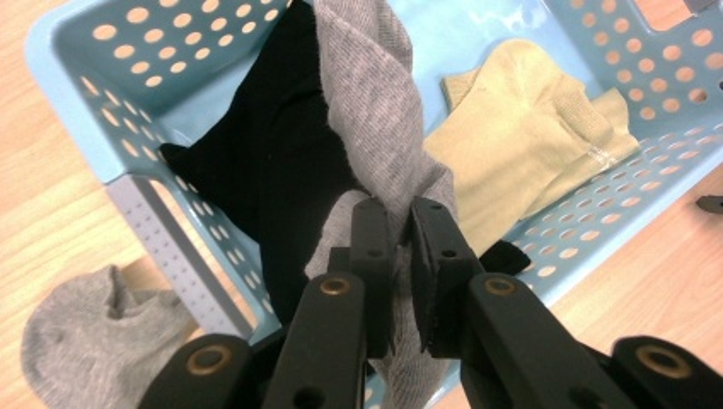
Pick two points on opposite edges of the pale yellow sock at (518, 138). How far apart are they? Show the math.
Actual span: about 9.9 cm
Endpoints: (471, 72), (560, 195)
Apparent span = sqrt((560 - 471)^2 + (195 - 72)^2) = 152 px
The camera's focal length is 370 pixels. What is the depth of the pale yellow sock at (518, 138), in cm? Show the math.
Distance from the camera = focal length * actual span / apparent span = 370 * 9.9 / 152 = 24.1 cm
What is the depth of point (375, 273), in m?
0.076
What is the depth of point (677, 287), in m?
0.276
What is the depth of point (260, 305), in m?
0.167
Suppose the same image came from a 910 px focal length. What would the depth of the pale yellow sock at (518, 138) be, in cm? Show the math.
Distance from the camera = focal length * actual span / apparent span = 910 * 9.9 / 152 = 59.3 cm
